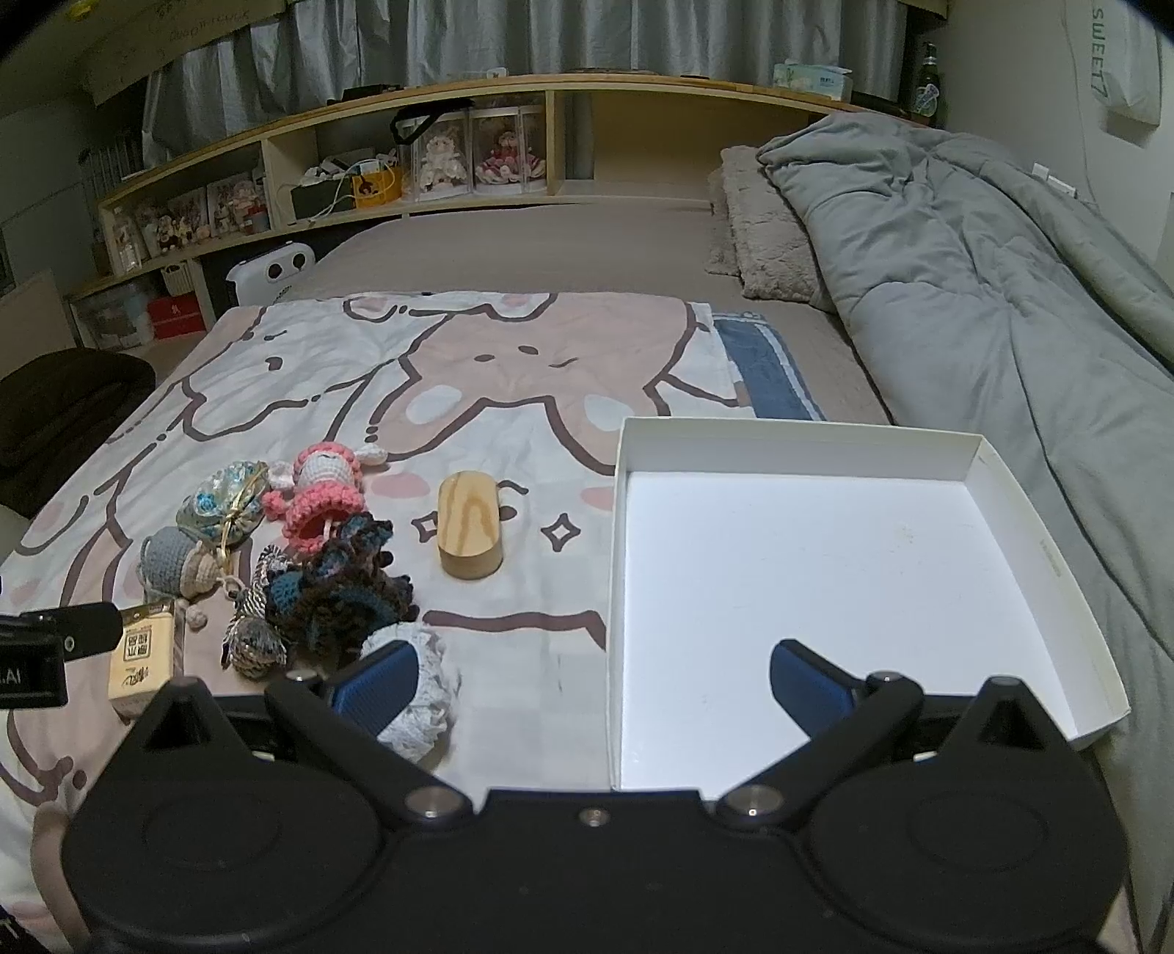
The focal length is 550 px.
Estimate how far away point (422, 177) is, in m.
1.082
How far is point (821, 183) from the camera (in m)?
0.671
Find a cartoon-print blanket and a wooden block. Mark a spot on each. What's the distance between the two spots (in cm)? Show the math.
Cartoon-print blanket: at (519, 389), depth ~ 52.8 cm
Wooden block: at (467, 508), depth ~ 38.5 cm
Difference in the image plane ~ 11.9 cm
Depth difference = 52.8 - 38.5 = 14.3 cm
Straight-line distance = sqrt(difference in the image plane**2 + depth difference**2) = sqrt(11.9**2 + 14.3**2) = 18.6 cm
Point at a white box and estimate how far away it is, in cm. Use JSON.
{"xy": [890, 548], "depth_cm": 36.7}
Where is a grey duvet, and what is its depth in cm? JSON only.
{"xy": [992, 306], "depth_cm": 49.6}
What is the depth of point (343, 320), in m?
0.647
